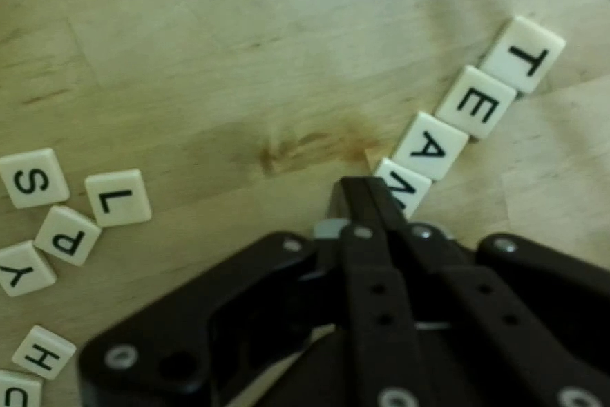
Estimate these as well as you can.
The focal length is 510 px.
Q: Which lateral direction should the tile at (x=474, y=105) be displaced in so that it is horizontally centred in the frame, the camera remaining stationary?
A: left
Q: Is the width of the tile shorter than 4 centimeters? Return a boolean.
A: true
